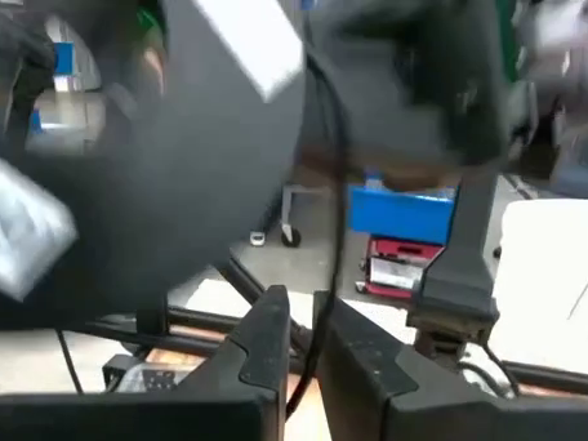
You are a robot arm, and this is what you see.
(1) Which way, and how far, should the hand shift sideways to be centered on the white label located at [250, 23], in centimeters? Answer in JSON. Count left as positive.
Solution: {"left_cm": 1.2}
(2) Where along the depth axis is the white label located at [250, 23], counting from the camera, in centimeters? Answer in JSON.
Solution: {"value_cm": 6.4}
